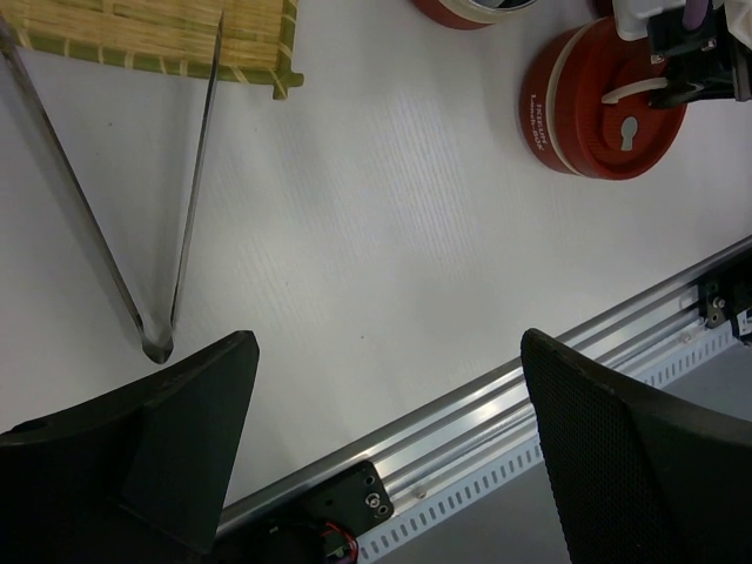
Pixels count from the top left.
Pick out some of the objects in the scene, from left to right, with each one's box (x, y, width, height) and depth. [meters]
1. woven bamboo tray: [0, 0, 303, 99], 0.269 m
2. metal tongs: [0, 12, 224, 352], 0.323 m
3. red container: [519, 18, 167, 162], 0.327 m

